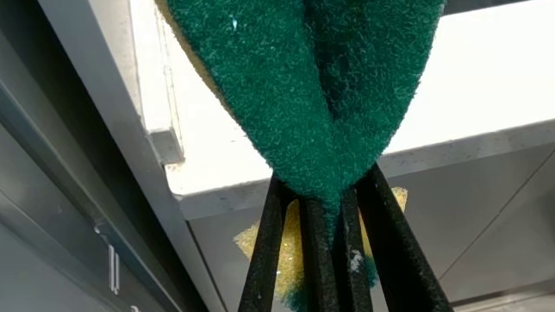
**Estimate the distance between the camera and the spot at pixel 531,233. (in meters) A rough figure will do. Format: JSON**
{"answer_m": 0.71}

**Tell which is farther away: the spot at pixel 534,238 or the spot at pixel 36,97. Format: JSON**
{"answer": "spot at pixel 534,238"}

**How much distance separates the camera from the spot at pixel 464,147, in meters? A rough figure will do. Format: JSON**
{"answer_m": 0.38}

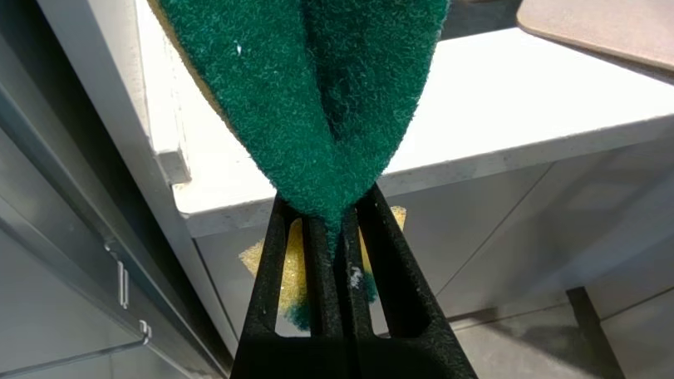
**Estimate the distance between the camera and the spot at pixel 523,268. (in meters) A rough figure will do. Format: JSON**
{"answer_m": 0.84}

**Tell which is farther away: the spot at pixel 33,179 or the spot at pixel 147,125. Format: JSON**
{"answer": "spot at pixel 147,125"}

**How much distance separates the camera from the spot at pixel 106,13, in meters? A rough figure will do. Format: JSON**
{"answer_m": 0.23}

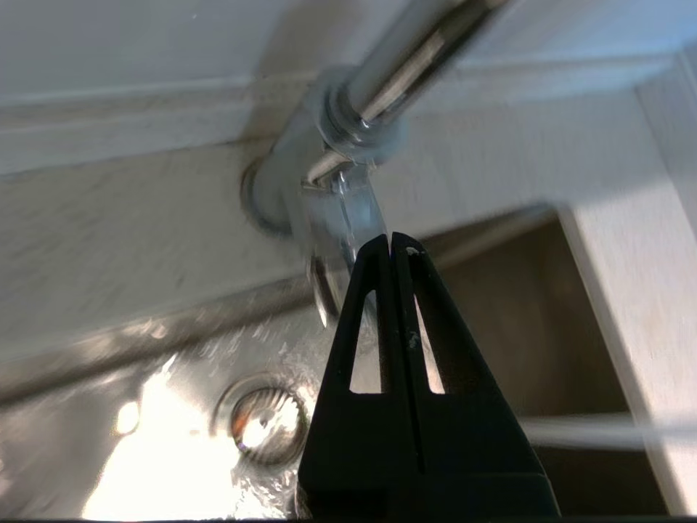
**Estimate the distance between the camera and the spot at pixel 182,107. (in meters) A rough figure will do. Format: JSON**
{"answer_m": 0.27}

**Tell which is farther away: the spot at pixel 687,234 or the spot at pixel 22,219. Format: JSON**
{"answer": "spot at pixel 687,234"}

**How much distance separates the camera from the spot at pixel 672,162, in meters? A rough figure will do. Format: JSON**
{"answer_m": 0.46}

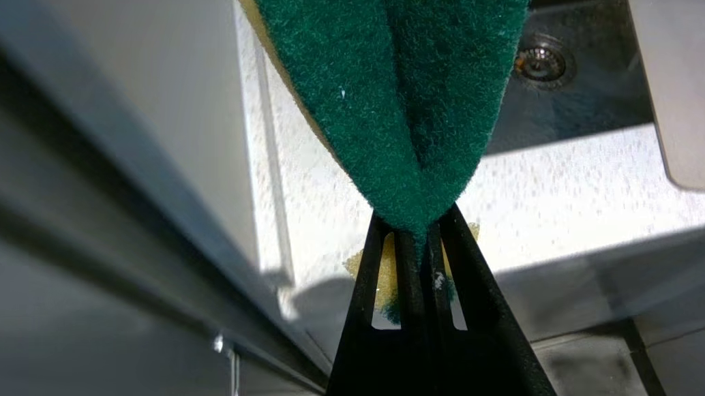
**Estimate the distance between the camera and the spot at pixel 589,232. (in meters) A rough figure will do. Format: JSON**
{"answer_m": 0.34}

**Tell which is farther away: the spot at pixel 675,58 or the spot at pixel 634,319. Format: JSON**
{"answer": "spot at pixel 634,319"}

**How much distance separates the camera from the spot at pixel 483,180, in meters? A rough figure will do. Format: JSON**
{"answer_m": 0.36}

